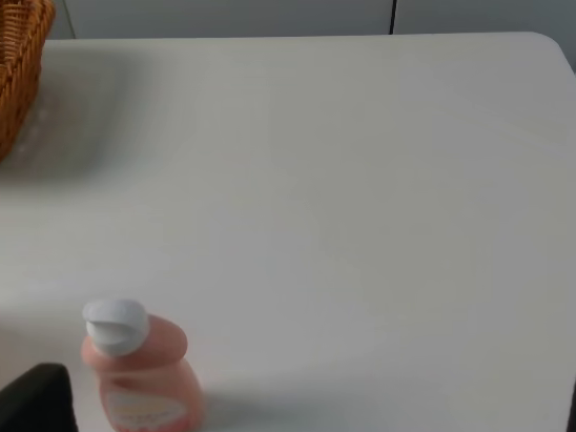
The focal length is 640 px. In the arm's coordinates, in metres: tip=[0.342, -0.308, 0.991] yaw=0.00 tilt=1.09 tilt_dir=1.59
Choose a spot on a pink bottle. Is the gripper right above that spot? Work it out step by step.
Pink bottle: pixel (141, 382)
Going straight down, the gripper lands: below the picture
Error right in the picture ~ -0.080 m
Error up in the picture ~ 0.093 m
Picture right, in the arm's axes = (cos(yaw), sin(yaw)) = (cos(0.00), sin(0.00)) = (1.000, 0.000)
Picture up, in the arm's axes = (-sin(yaw), cos(yaw)) = (0.000, 1.000)
Move = error right * picture right + error up * picture up = -0.080 * (1.000, 0.000) + 0.093 * (0.000, 1.000) = (-0.080, 0.093) m
New position = tip + move = (0.342, -0.308) + (-0.080, 0.093) = (0.262, -0.215) m
Length of the move = sqrt((-0.080)**2 + 0.093**2) = 0.123 m
Lined up (within 0.02 m)? 0.123 >= 0.02, so no
